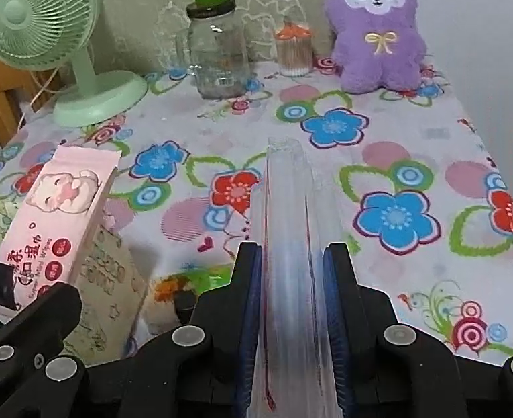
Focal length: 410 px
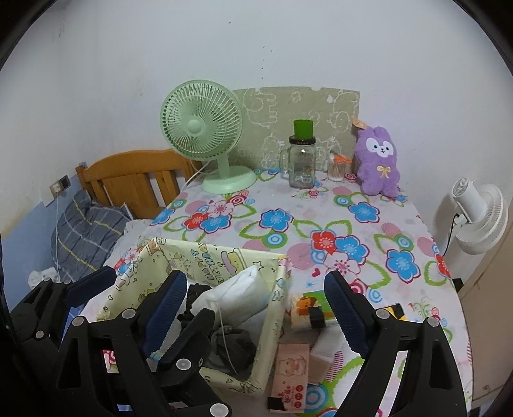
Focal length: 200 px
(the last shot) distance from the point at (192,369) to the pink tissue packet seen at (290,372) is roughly 18.0 cm
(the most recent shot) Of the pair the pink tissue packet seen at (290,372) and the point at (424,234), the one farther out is the point at (424,234).
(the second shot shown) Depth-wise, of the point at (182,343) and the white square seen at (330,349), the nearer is the point at (182,343).
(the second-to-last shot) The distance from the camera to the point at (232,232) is 39.3 cm.
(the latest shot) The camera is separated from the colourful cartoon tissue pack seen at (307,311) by 22.8 cm.
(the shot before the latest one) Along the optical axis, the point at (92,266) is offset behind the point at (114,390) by 19.4 cm.
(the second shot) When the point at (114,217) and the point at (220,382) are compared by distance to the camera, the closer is the point at (220,382).
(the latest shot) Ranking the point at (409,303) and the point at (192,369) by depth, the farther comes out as the point at (409,303).
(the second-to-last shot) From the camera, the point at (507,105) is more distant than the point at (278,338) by 58.1 cm.
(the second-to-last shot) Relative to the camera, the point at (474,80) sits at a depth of 67.4 cm.
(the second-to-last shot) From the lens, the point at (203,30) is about 53.6 cm away.
